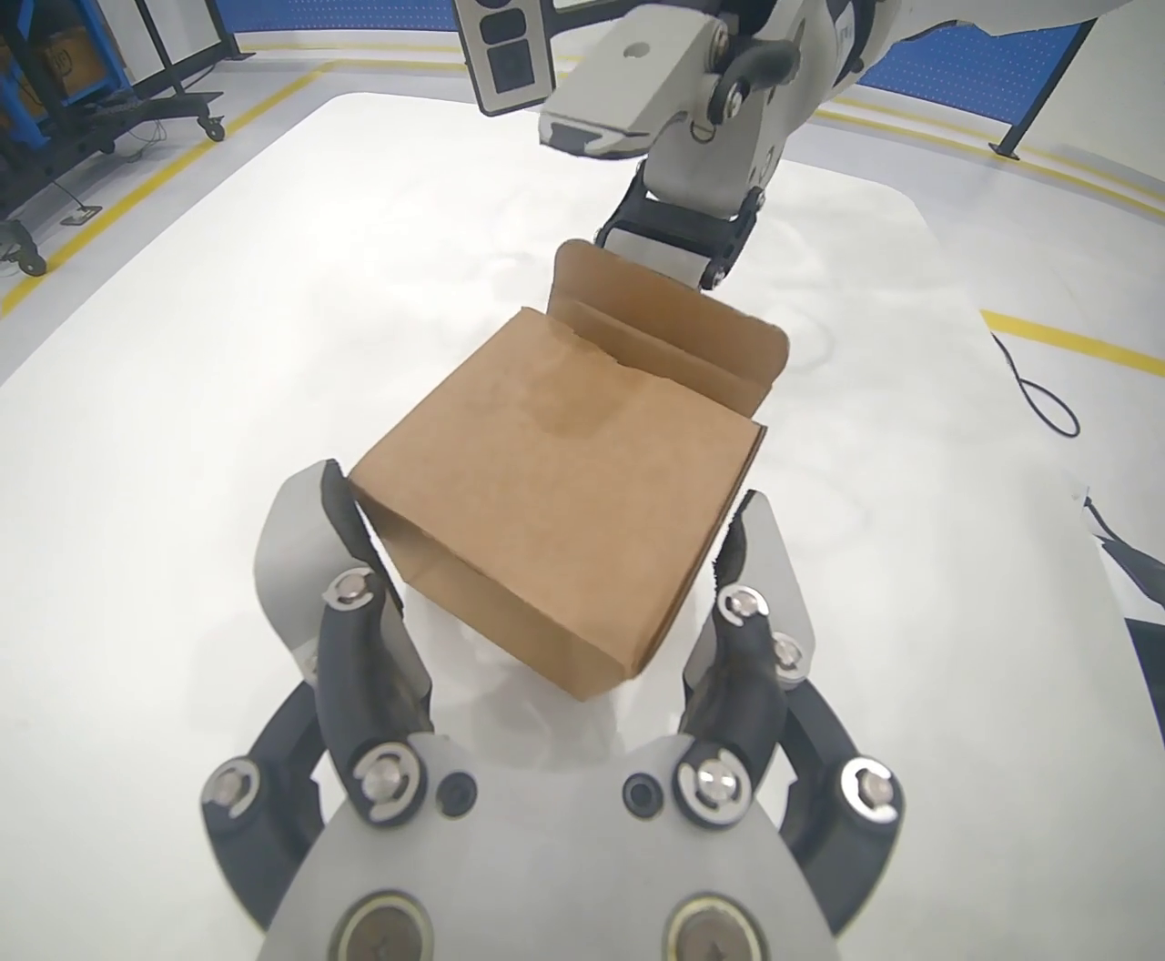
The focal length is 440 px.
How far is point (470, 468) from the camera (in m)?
0.110
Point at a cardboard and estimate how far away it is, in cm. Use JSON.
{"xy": [556, 495], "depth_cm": 10.9}
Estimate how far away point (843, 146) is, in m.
1.995
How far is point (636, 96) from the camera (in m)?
0.079
